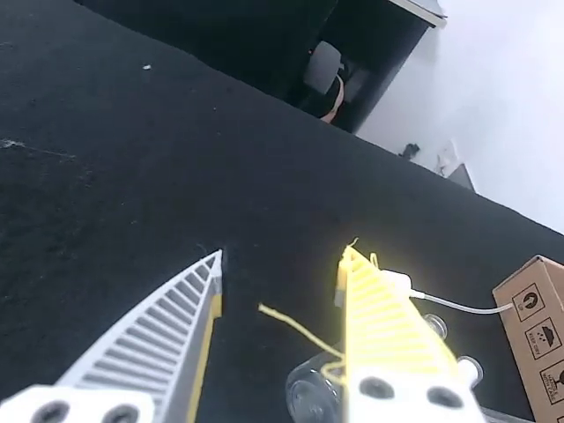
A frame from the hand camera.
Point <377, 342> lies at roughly 9 cm from the camera.
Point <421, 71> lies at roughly 176 cm from the camera.
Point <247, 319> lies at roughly 23 cm from the camera.
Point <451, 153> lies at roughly 170 cm from the camera.
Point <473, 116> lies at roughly 161 cm from the camera.
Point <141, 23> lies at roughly 66 cm from the camera.
